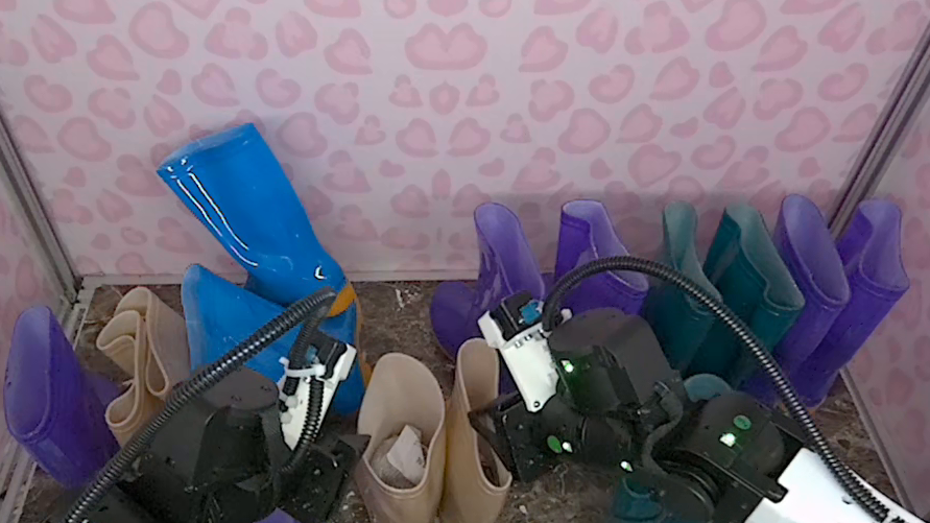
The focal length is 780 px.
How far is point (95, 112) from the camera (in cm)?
105.6
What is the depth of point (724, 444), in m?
0.493
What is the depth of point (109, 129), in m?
1.062
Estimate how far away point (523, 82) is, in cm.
102.1
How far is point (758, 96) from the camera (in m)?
1.043
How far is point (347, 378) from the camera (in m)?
0.603
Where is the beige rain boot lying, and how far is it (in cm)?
(401, 437), 81.1 cm
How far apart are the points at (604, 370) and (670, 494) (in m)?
0.091
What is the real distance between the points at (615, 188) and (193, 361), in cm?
65.9
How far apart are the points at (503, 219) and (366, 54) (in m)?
0.283
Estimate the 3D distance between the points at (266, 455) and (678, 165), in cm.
85.1
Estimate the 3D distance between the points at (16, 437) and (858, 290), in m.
0.888
